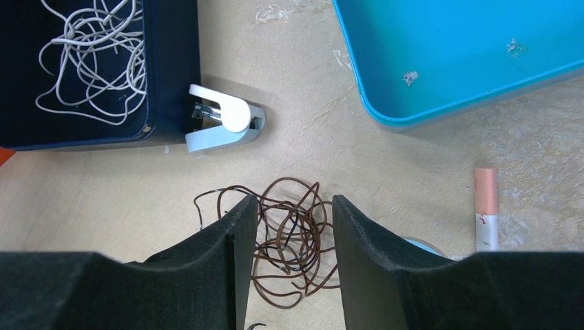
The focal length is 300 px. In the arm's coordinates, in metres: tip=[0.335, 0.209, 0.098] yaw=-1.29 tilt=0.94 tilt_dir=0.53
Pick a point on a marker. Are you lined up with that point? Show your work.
Marker: pixel (485, 174)
Going straight down, the gripper lands at: (331, 189)
Error right in the image ~ 0.103 m
Error up in the image ~ 0.011 m
Image right, in the arm's axes = (cos(yaw), sin(yaw)) = (cos(-1.29), sin(-1.29)) = (0.277, -0.961)
Image up, in the arm's axes = (-sin(yaw), cos(yaw)) = (0.961, 0.277)
Move = error right * image right + error up * image up = 0.103 * (0.277, -0.961) + 0.011 * (0.961, 0.277) = (0.039, -0.096) m
Goal = tip + move = (0.335, 0.209) + (0.039, -0.096) = (0.374, 0.113) m
Distance to move = sqrt(0.039**2 + (-0.096)**2) = 0.104 m
Lined up (within 0.02 m)? 0.104 >= 0.02, so no
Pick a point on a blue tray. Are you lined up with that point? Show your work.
Blue tray: pixel (485, 51)
Going straight down, the gripper lands at: (331, 189)
Error right in the image ~ 0.105 m
Error up in the image ~ 0.093 m
Image right, in the arm's axes = (cos(yaw), sin(yaw)) = (cos(-1.29), sin(-1.29)) = (0.277, -0.961)
Image up, in the arm's axes = (-sin(yaw), cos(yaw)) = (0.961, 0.277)
Move = error right * image right + error up * image up = 0.105 * (0.277, -0.961) + 0.093 * (0.961, 0.277) = (0.118, -0.075) m
Goal = tip + move = (0.335, 0.209) + (0.118, -0.075) = (0.453, 0.134) m
Distance to move = sqrt(0.118**2 + (-0.075)**2) = 0.140 m
Lined up (within 0.02 m)? 0.140 >= 0.02, so no
